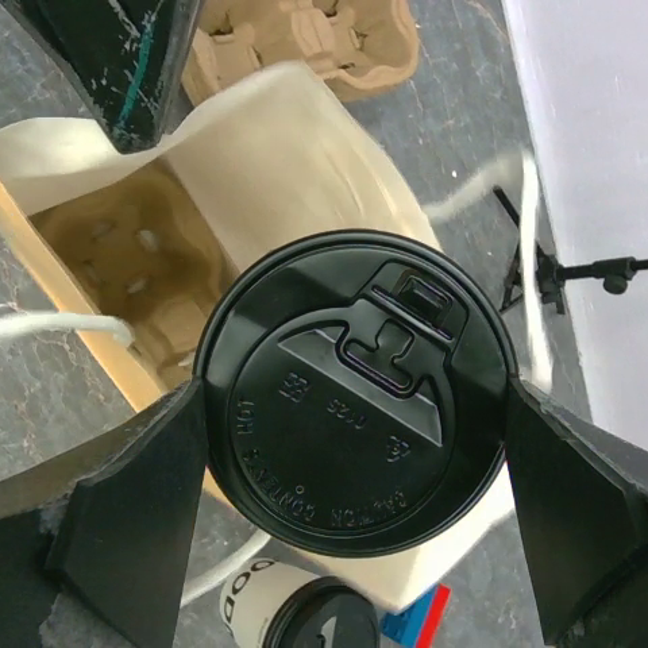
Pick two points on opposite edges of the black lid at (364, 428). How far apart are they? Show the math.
True span ≈ 8.3 cm
Edge pixels: (336, 232), (383, 554)
Span in pixels = √((383 − 336)² + (554 − 232)²) = 325 px
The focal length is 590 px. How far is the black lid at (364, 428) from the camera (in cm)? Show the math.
Depth = focal length × true span / span in pixels = 590 × 8.3 / 325 = 15.1 cm
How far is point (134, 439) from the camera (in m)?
0.102
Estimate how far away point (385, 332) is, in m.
0.148
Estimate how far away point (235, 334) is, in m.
0.146
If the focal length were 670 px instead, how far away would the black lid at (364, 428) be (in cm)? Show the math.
Depth = focal length × true span / span in pixels = 670 × 8.3 / 325 = 17.1 cm
